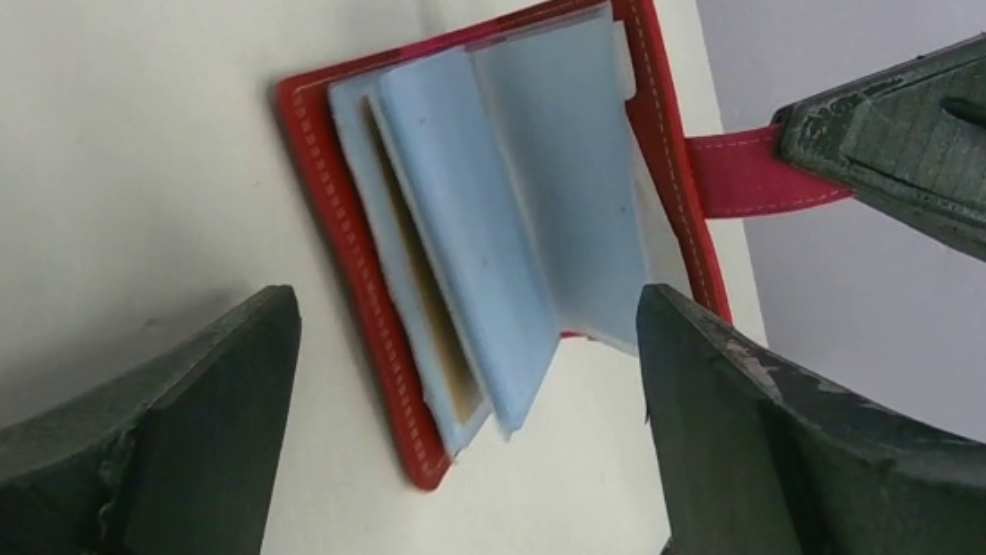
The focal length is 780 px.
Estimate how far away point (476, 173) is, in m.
0.193
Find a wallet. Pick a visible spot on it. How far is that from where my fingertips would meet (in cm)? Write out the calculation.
Where the fingertips would meet: pixel (465, 302), depth ≈ 14.9 cm
Wallet: pixel (512, 185), depth ≈ 20.5 cm
Forward = object depth − fingertip depth = 20.5 − 14.9 = 5.6 cm
Right of the fingertips ≈ 1.2 cm
Down from the fingertips ≈ -2.4 cm
Straight-line distance = √(forward² + right² + down²) = √(5.6² + 1.2² + (-2.4)²) = 6.2 cm
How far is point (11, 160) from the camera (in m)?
0.119
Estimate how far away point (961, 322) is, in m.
0.607
